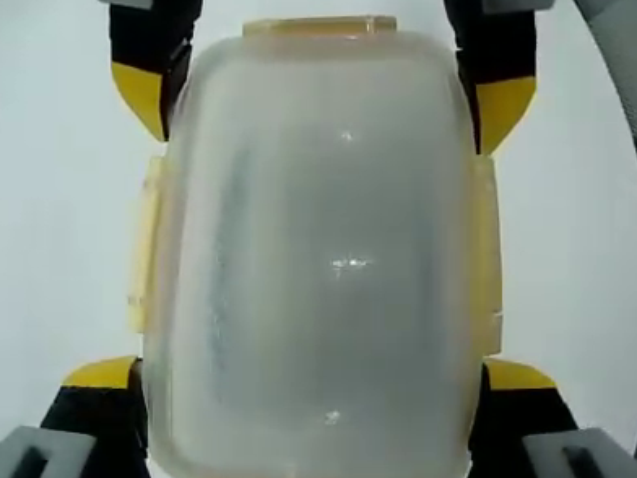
closest to lens, the spot at 177,34 or the spot at 590,391	the spot at 177,34
measured depth of the spot at 595,199	0.159 meters
depth at the spot at 507,330	0.155 meters
